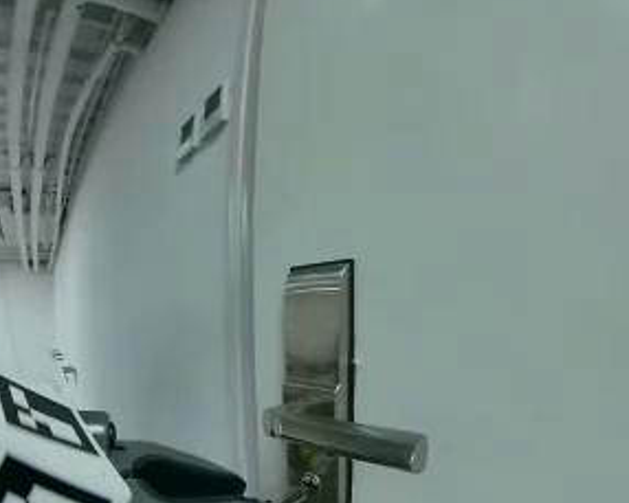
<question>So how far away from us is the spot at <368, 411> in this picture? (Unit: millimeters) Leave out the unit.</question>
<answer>233</answer>
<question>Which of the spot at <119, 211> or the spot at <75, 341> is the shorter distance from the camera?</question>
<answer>spot at <119, 211></answer>
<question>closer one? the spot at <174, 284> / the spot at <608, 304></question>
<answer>spot at <608, 304></answer>
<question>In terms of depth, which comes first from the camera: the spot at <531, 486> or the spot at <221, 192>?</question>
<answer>spot at <531, 486></answer>
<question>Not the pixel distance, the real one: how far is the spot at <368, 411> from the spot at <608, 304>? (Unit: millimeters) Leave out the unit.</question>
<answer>180</answer>
